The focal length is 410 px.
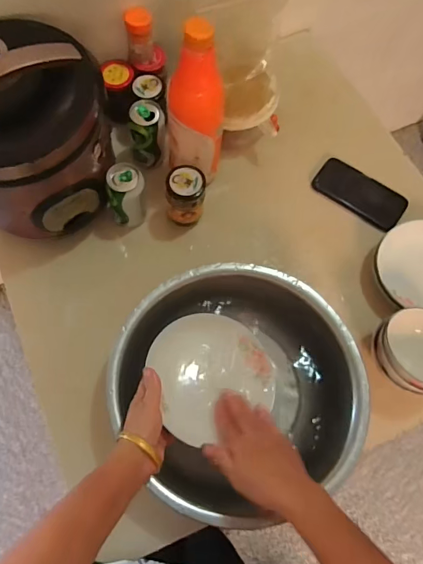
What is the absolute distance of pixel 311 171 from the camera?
0.785m

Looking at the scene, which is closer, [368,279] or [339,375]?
[339,375]

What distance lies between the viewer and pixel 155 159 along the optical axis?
2.455 feet

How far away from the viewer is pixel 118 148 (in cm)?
74.8

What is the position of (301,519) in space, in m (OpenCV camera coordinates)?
(0.085, 0.232, 0.405)

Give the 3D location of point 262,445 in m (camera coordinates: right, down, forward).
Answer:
(0.054, 0.185, 0.465)

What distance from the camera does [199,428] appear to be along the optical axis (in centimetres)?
50.9

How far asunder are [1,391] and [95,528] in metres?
0.904

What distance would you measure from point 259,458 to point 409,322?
1.060 feet

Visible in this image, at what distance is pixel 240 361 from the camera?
572mm

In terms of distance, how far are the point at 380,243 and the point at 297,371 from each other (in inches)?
9.91

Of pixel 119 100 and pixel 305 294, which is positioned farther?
pixel 119 100

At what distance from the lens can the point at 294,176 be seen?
78.8cm

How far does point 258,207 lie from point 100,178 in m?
0.311

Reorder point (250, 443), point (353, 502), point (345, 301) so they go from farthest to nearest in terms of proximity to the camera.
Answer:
point (353, 502) > point (345, 301) > point (250, 443)

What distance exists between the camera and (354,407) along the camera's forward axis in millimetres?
560

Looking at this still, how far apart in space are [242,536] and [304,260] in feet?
2.534

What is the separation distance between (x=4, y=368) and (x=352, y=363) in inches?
39.47

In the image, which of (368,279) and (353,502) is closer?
(368,279)

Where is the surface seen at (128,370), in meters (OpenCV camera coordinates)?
(-0.118, 0.123, 0.553)

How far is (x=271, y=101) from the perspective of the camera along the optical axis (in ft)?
2.441

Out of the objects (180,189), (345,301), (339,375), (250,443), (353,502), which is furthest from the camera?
(353,502)

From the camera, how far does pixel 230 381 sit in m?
0.568
